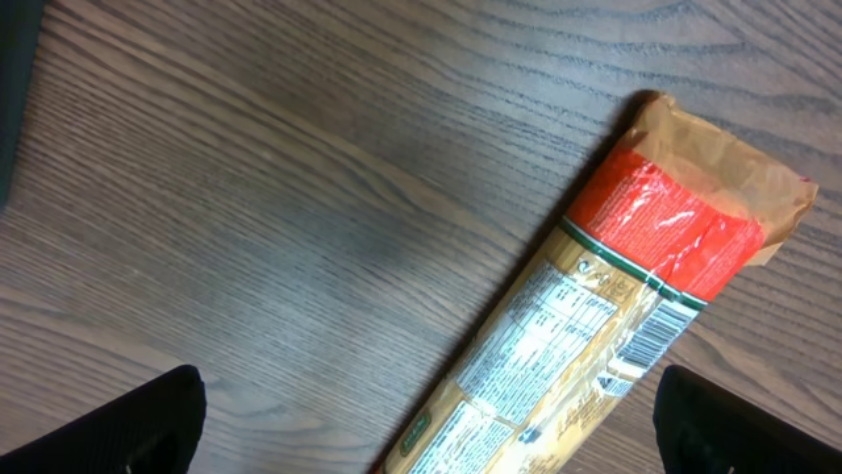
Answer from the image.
the barcode at [667, 321] depth: 20cm
the barcode at [667, 321] lateral offset: 12cm right
